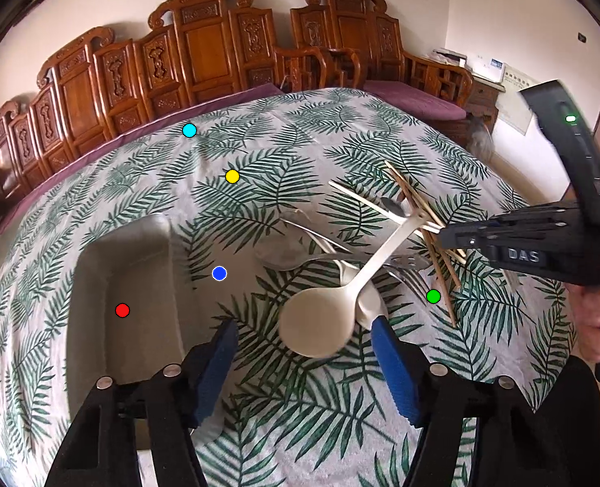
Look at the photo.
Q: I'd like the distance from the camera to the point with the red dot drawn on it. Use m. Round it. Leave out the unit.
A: 0.20
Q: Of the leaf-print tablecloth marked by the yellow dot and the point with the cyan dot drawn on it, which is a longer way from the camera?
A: point with the cyan dot drawn on it
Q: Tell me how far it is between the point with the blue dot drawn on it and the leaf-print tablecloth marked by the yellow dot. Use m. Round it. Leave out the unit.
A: 0.17
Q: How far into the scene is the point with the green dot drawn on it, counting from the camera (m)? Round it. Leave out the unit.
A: 0.21
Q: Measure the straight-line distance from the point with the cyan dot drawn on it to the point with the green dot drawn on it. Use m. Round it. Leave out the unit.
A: 0.57
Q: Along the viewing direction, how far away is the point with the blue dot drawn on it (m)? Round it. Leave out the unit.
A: 0.24
